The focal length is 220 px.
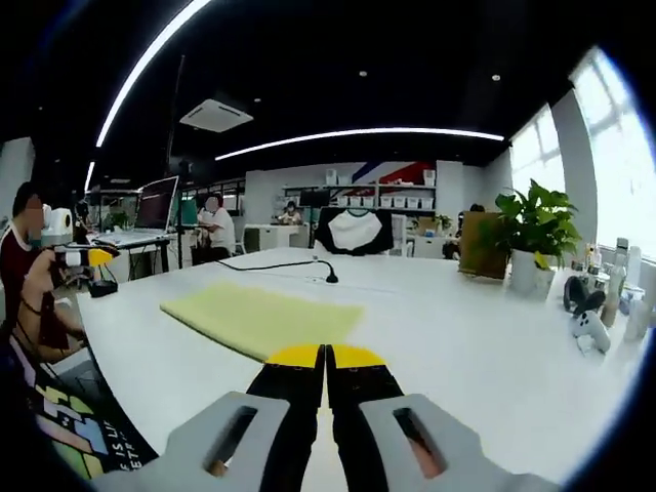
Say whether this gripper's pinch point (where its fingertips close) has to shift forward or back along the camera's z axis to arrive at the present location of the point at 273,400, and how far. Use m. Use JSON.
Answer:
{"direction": "back", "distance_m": 0.072}

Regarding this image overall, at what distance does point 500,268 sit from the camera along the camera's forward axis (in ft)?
2.10

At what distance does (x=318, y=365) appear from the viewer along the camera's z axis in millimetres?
85

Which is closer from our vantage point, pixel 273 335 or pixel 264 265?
pixel 273 335

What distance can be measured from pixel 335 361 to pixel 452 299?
1.702ft

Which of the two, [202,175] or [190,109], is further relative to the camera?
[190,109]

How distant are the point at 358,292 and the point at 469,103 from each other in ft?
11.24

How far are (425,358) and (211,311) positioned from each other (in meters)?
0.40

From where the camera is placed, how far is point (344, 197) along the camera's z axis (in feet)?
18.11

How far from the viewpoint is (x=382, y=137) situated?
14.349ft

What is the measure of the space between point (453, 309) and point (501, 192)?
460.4 centimetres

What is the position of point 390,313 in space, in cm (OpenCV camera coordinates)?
(13.3, 14.3, 42.3)

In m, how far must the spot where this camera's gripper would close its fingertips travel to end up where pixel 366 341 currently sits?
0.22

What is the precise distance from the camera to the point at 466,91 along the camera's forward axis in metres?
1.91

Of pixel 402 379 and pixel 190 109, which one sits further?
pixel 190 109

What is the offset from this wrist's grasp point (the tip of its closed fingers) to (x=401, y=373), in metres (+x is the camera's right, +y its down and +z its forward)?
(0.086, 0.111, 0.104)

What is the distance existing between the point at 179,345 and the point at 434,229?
10.395 feet

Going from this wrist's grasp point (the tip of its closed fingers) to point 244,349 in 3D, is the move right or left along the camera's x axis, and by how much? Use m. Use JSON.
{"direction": "left", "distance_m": 0.130}

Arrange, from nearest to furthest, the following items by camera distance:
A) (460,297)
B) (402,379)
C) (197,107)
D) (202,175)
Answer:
(402,379)
(460,297)
(202,175)
(197,107)

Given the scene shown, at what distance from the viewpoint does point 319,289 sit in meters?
0.57

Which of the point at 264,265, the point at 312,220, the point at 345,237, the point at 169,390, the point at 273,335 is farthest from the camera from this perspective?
the point at 312,220

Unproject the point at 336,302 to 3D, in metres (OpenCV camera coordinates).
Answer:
(0.024, 0.132, 0.481)

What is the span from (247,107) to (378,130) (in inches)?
91.65

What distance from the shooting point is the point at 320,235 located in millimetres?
1318

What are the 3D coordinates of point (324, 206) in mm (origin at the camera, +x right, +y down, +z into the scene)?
(-33, -735, 4090)

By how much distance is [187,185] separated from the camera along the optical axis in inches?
69.07

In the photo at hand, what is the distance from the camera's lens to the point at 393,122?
3.43 meters
